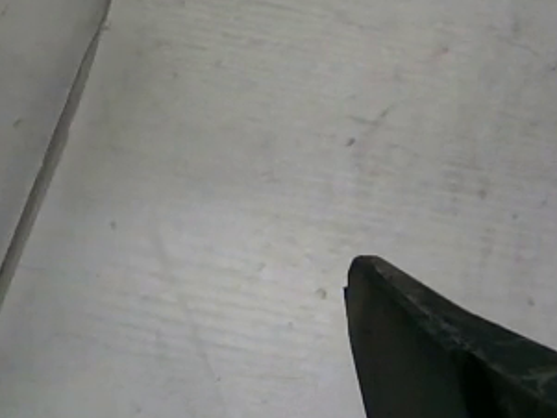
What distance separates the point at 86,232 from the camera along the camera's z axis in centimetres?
24.6

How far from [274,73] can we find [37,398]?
0.143 metres

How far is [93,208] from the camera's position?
24.5 centimetres

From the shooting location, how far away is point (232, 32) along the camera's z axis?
0.802ft

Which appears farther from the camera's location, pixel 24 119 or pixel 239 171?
pixel 239 171

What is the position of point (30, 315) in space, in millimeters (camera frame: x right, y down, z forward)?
(-87, 37, 247)

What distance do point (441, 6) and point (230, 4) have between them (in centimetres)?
7.4

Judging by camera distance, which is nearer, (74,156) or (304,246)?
(74,156)

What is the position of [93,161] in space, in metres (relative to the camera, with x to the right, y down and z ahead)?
(-0.063, -0.016, 0.242)

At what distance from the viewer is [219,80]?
24.7 cm

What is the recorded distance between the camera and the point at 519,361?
0.094 metres

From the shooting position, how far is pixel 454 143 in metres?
0.271

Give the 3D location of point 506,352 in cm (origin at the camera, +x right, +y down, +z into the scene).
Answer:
(2.8, 1.8, 9.7)

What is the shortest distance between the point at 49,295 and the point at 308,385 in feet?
0.333

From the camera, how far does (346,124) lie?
260 mm

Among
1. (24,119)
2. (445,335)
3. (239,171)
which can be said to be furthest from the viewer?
(239,171)

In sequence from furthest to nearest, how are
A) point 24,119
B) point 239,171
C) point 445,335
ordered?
1. point 239,171
2. point 24,119
3. point 445,335

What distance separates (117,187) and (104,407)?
0.081 m

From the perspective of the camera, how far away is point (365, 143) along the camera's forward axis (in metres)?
0.263

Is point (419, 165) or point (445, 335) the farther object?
point (419, 165)

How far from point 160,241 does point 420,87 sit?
10.6 cm

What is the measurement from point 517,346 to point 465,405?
12mm

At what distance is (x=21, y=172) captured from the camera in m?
0.237
